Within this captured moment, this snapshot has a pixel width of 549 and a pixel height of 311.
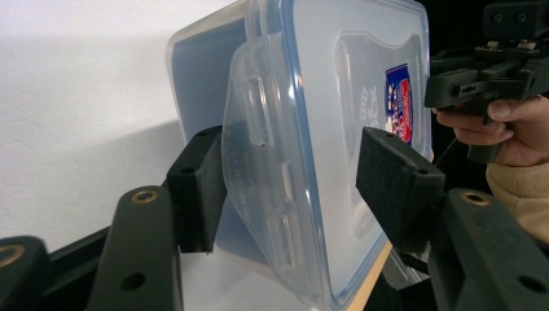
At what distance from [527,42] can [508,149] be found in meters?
0.100

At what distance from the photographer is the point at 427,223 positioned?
0.076 m

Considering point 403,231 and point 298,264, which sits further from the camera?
point 298,264

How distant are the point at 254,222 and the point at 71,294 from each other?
63mm

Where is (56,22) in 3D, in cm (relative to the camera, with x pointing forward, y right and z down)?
(14.8, -11.6, -7.0)

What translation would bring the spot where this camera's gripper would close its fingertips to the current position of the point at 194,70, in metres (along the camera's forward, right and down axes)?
(0.009, -0.038, -0.031)

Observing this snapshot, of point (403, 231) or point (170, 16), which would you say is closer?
point (403, 231)

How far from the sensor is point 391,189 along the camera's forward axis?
8.4 centimetres

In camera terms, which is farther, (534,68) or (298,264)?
(534,68)

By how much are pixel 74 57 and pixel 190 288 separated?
13.1 centimetres

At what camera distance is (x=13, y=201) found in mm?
105

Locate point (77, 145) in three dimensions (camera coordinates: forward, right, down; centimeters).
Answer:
(12.8, -9.0, -0.5)

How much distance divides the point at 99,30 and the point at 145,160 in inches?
3.33

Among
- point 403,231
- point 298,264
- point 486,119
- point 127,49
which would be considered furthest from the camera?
point 486,119

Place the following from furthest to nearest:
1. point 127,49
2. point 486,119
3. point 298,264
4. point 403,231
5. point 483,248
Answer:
point 486,119, point 127,49, point 298,264, point 403,231, point 483,248

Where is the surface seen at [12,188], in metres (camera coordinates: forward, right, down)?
(0.107, -0.100, 0.013)

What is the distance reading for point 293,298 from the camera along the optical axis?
16.4 cm

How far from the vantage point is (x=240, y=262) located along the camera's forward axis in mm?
149

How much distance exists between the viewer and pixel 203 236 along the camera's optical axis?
80 mm

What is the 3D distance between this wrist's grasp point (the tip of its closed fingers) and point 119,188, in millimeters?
83

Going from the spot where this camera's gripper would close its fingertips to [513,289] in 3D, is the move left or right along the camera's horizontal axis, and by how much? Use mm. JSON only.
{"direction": "right", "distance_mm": 35}

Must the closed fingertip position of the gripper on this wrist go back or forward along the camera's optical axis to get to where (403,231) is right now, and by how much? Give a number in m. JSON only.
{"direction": "back", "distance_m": 0.028}

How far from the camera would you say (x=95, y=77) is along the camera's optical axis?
5.81 inches

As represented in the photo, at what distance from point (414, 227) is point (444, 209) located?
0.012 m

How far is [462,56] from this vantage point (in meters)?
0.263

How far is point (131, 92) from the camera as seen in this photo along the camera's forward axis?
15.7cm

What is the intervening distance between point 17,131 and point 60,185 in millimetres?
28
